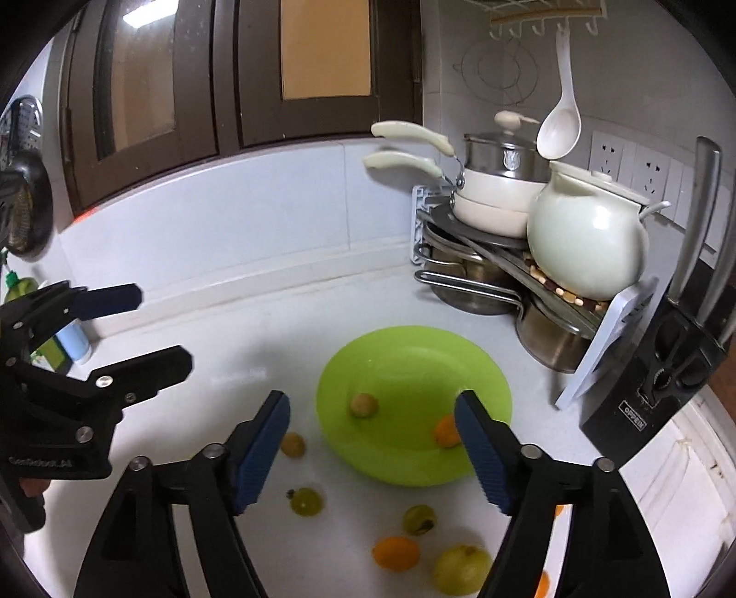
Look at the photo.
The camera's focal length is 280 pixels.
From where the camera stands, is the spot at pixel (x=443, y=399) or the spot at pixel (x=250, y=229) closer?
spot at pixel (x=443, y=399)

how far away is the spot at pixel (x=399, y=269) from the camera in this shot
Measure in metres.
0.57

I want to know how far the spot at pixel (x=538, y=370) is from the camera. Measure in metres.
0.34

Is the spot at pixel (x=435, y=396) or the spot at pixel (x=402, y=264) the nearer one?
spot at pixel (x=435, y=396)

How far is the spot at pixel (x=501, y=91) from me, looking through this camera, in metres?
0.33

